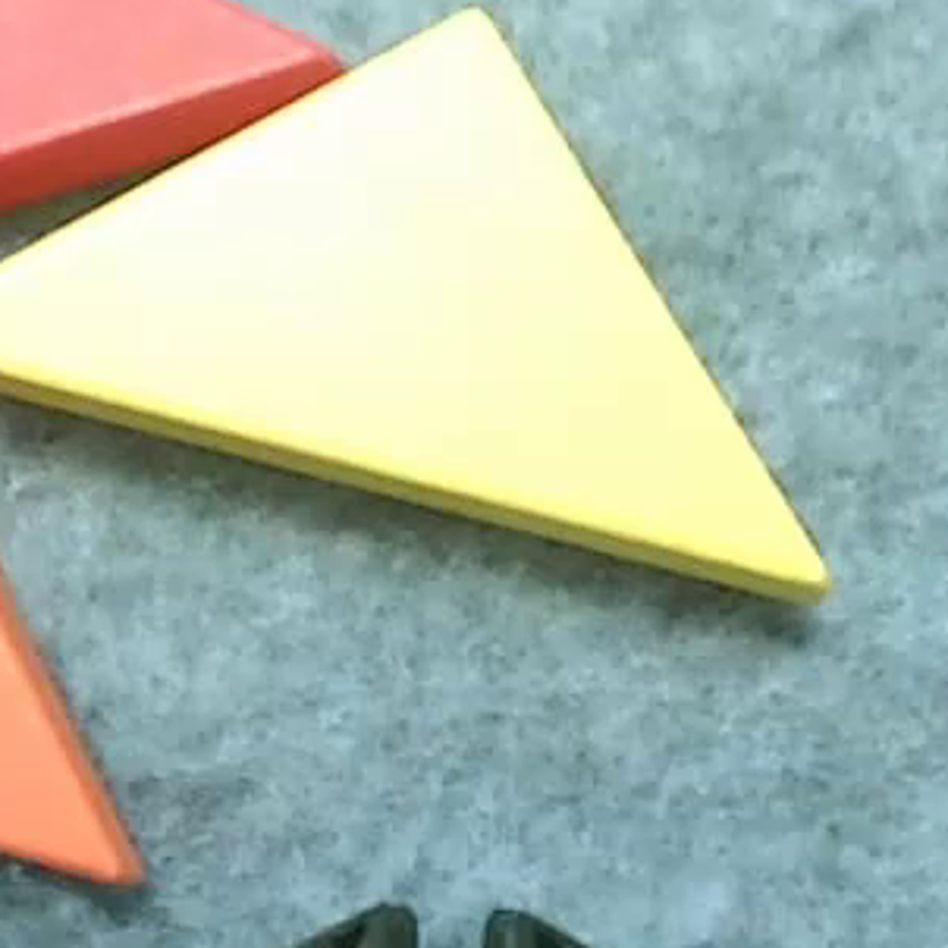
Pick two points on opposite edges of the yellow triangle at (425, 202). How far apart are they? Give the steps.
True span ≈ 5.0 cm
Opposite edges: (351, 481), (476, 11)
Apparent span = √((476 − 351)² + (481 − 11)²) = 486 px
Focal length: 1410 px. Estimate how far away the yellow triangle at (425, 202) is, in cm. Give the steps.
Depth = focal length × true span / apparent span = 1410 × 5.0 / 486 = 14.5 cm
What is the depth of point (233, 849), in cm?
13.8
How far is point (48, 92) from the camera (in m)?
0.14
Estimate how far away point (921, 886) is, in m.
0.14
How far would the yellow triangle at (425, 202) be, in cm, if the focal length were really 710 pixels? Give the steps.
Depth = focal length × true span / apparent span = 710 × 5.0 / 486 = 7.3 cm
